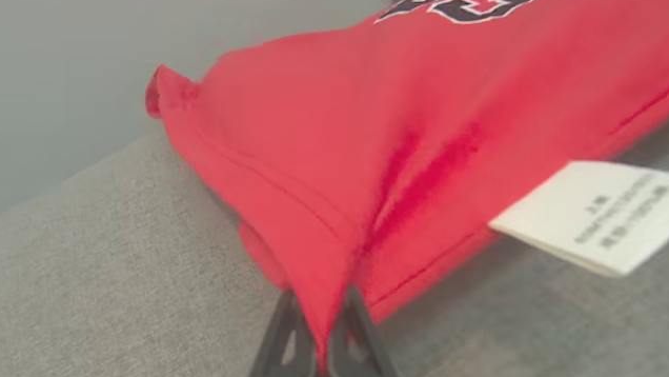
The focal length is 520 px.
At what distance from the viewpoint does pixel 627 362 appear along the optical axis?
0.148m

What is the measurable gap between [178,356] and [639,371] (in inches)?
6.00

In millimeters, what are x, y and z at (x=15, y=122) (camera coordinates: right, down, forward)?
(-274, -56, 446)

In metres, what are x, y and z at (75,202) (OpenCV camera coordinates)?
(-0.127, 0.007, 0.252)

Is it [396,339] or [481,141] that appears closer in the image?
[481,141]

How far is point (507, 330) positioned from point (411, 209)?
0.064 metres

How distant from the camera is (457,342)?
163 mm

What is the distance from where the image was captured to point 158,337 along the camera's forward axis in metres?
0.189

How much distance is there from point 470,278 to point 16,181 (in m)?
0.457

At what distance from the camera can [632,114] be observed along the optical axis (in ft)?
0.457

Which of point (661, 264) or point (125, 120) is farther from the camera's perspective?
point (125, 120)

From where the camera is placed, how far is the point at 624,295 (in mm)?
161

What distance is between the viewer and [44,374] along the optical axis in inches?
7.47

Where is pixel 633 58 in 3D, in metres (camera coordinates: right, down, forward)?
(0.084, -0.036, 0.150)

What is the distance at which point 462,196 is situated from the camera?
0.127 meters

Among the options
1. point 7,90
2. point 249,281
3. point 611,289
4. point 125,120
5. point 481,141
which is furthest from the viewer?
point 125,120

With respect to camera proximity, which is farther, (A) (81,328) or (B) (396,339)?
(A) (81,328)

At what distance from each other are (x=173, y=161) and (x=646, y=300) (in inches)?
8.13

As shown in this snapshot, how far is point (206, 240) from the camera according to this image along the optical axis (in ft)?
0.702

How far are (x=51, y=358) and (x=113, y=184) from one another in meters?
0.091

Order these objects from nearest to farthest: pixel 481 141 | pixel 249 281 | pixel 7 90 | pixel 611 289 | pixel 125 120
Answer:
pixel 481 141
pixel 611 289
pixel 249 281
pixel 7 90
pixel 125 120

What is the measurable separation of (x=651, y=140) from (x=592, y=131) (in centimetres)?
7.9

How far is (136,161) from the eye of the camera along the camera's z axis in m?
0.262
